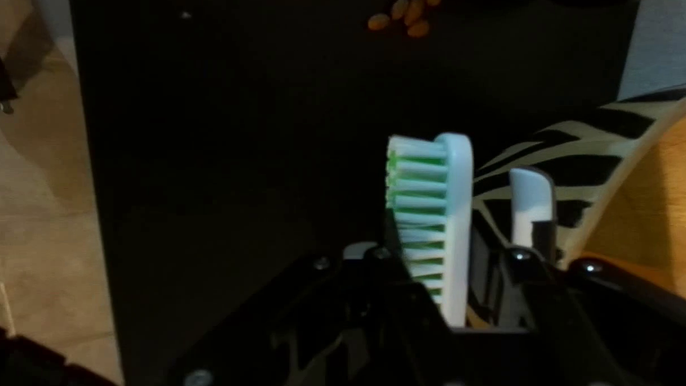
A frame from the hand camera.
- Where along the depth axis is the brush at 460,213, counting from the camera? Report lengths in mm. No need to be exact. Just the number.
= 156
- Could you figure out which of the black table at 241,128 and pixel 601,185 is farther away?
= black table at 241,128
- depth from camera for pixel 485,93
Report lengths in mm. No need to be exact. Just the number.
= 352
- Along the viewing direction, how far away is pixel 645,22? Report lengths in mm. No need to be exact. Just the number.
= 432
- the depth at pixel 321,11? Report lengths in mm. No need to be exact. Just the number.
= 265
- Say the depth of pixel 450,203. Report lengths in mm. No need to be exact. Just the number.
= 157
